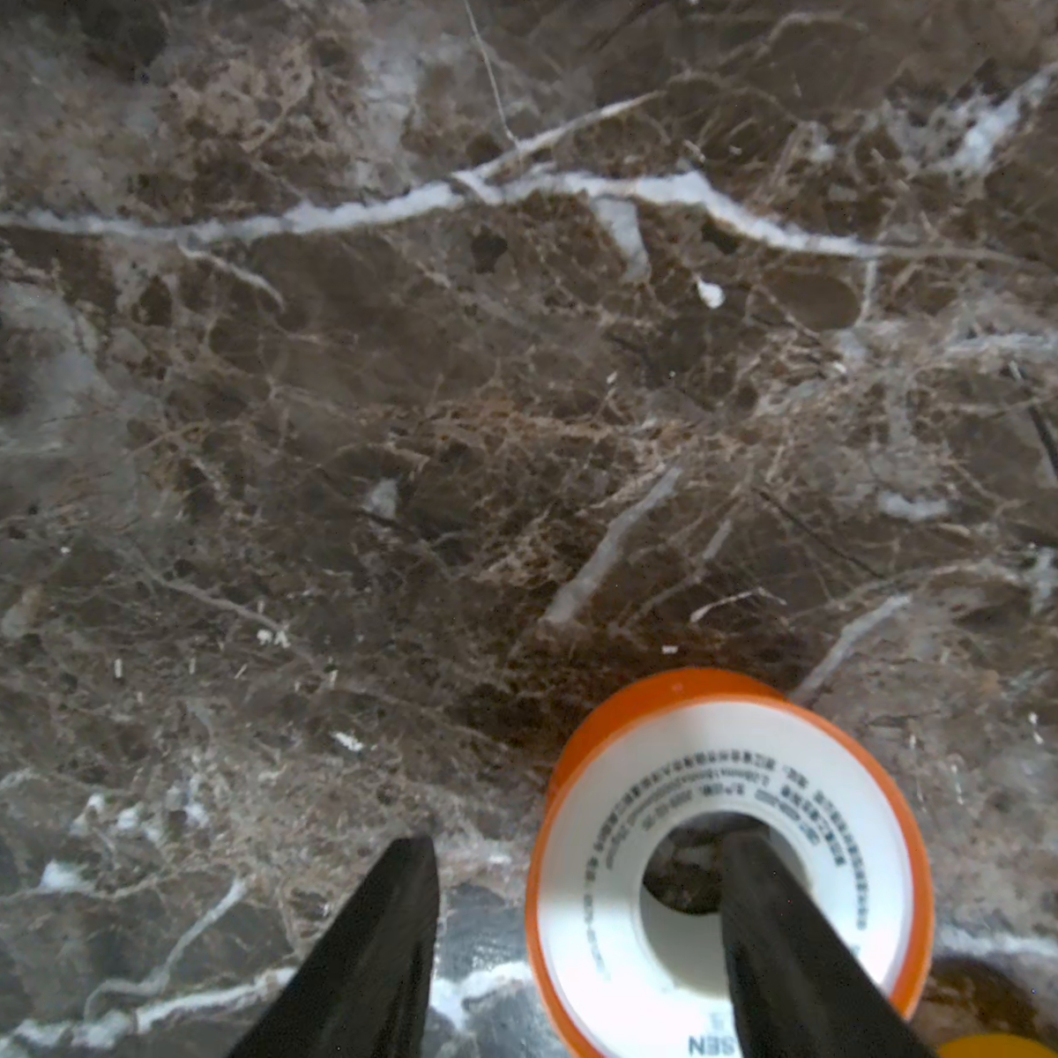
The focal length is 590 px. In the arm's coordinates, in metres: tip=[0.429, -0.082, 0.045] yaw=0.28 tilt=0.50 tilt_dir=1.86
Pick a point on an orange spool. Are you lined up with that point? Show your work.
Orange spool: pixel (728, 788)
Where the gripper would land: (576, 832)
Error right in the picture ≈ 0.027 m
Error up in the picture ≈ 0.007 m
Picture right, in the arm's axes = (cos(yaw), sin(yaw)) = (cos(0.28), sin(0.28)) = (0.961, 0.276)
Picture up, in the arm's axes = (-sin(yaw), cos(yaw)) = (-0.276, 0.961)
Move = error right × picture right + error up × picture up = 0.027 × (0.961, 0.276) + 0.007 × (-0.276, 0.961) = (0.024, 0.014) m
New position = tip + move = (0.429, -0.082) + (0.024, 0.014) = (0.453, -0.068) m
Distance to move = √(0.024² + 0.014²) = 0.028 m
Lined up (within 0.02 m)? 0.028 ≥ 0.02, so no
